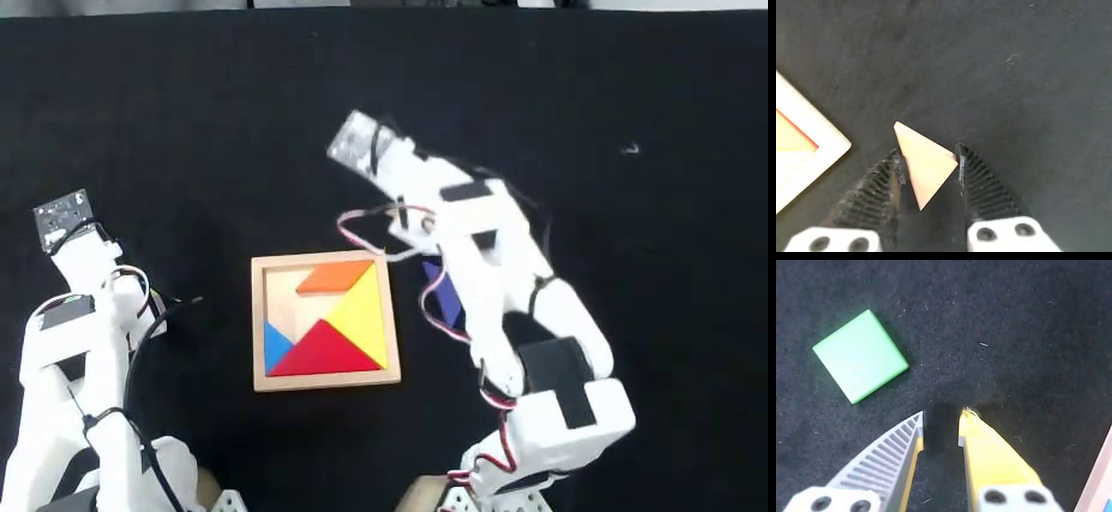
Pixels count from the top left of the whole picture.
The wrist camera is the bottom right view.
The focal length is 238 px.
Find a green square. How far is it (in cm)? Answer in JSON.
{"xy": [860, 356], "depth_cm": 11.8}
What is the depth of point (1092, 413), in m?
0.14
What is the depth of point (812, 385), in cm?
13.1
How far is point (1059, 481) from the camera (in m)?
0.14
